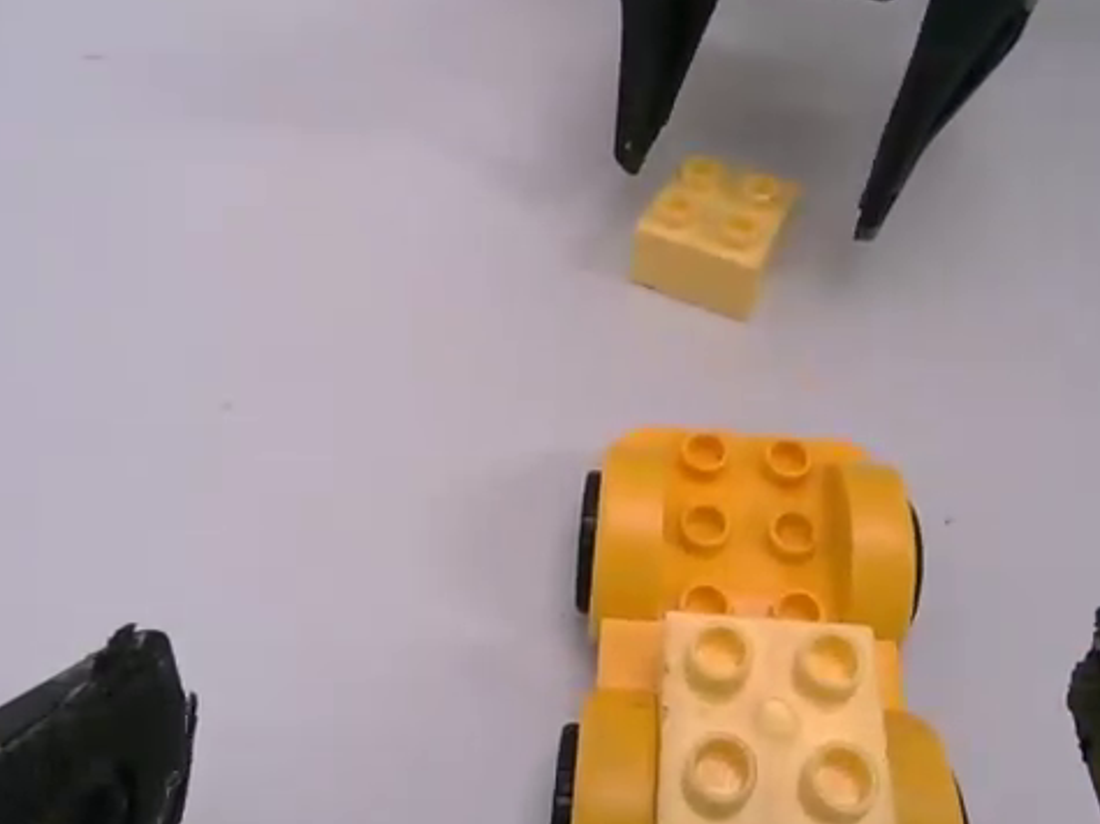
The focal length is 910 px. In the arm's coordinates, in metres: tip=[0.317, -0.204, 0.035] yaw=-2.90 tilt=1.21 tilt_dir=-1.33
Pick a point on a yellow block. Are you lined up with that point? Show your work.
Yellow block: at (709, 230)
Spot straight below the gripper: (620, 802)
Offset right in the image ≈ 0.023 m
Offset up in the image ≈ 0.136 m
Image right, in the arm's axes = (cos(yaw), sin(yaw)) = (cos(-2.90), sin(-2.90)) = (-0.971, -0.239)
Image up, in the arm's axes = (-sin(yaw), cos(yaw)) = (0.239, -0.971)
Move = offset right · image right + offset up · image up = 0.023 · (-0.971, -0.239) + 0.136 · (0.239, -0.971) = (0.010, -0.138) m
Target = tip + move = (0.317, -0.204) + (0.010, -0.138) = (0.327, -0.342) m
Length of the move = √(0.010² + (-0.138)²) = 0.138 m
Lined up (within 0.02 m)? 0.138 ≥ 0.02, so no
